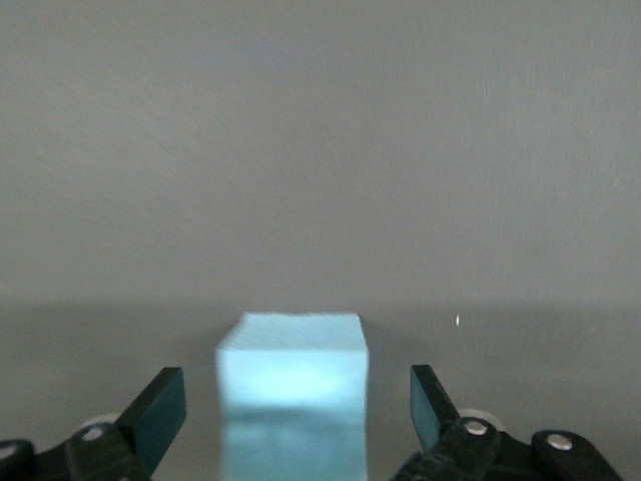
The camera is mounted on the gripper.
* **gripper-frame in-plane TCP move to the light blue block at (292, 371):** Left by 0.2 cm and up by 1.3 cm.
